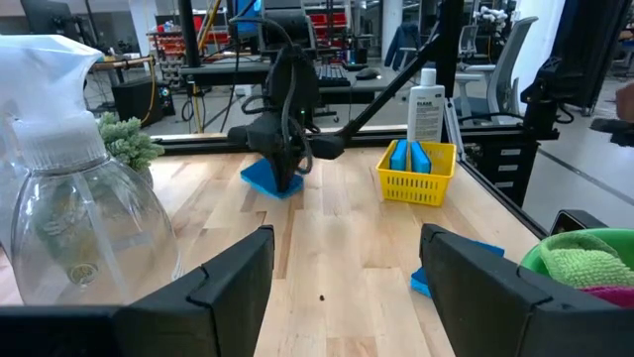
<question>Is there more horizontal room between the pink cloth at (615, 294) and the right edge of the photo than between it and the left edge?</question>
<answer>no</answer>
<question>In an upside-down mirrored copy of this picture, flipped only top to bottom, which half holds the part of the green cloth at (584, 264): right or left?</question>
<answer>right</answer>
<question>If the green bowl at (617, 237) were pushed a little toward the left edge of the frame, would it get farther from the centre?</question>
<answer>no</answer>
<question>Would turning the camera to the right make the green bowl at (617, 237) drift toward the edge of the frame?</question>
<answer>no</answer>
